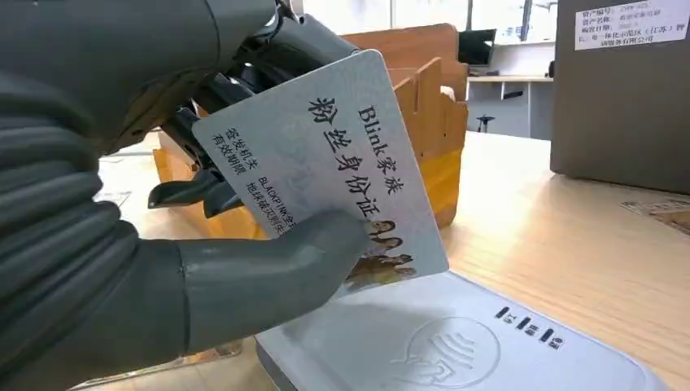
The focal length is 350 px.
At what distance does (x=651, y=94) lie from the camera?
0.27 metres

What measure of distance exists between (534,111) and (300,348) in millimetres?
2567

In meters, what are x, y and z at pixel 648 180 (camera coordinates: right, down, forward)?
(0.261, -0.018, 0.306)

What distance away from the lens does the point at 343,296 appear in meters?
0.15

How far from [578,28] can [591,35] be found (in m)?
0.01

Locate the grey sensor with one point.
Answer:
(456,343)

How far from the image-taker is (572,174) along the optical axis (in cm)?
34.7

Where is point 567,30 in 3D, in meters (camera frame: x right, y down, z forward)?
(0.177, -0.141, 0.286)

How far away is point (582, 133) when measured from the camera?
1.054ft

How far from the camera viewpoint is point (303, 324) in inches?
5.17

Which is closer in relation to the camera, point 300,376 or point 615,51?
point 300,376

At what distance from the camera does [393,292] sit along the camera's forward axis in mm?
148

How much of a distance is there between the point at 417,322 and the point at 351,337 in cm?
2.5

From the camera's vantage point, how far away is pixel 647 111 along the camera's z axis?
0.28m

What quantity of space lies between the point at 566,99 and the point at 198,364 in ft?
1.14

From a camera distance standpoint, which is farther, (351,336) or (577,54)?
(577,54)

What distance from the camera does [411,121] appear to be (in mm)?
206

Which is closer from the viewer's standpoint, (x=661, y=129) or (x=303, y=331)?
(x=303, y=331)
